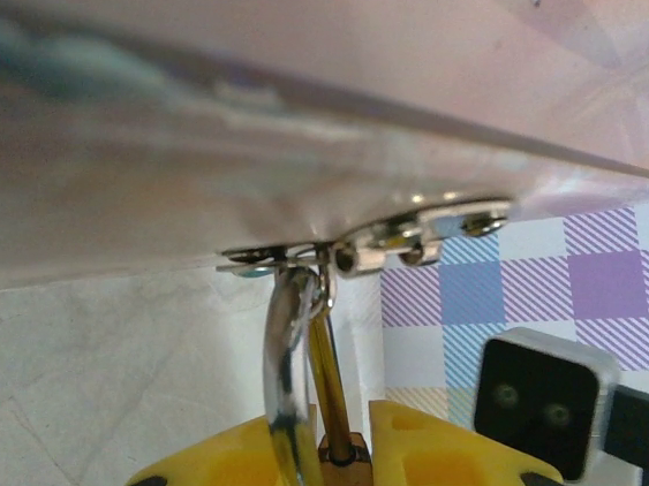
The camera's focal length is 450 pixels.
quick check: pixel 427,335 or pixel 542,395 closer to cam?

pixel 542,395

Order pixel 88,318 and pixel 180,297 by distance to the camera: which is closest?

pixel 88,318

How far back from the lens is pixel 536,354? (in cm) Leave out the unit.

15.2

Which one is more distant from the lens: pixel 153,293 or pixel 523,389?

pixel 153,293

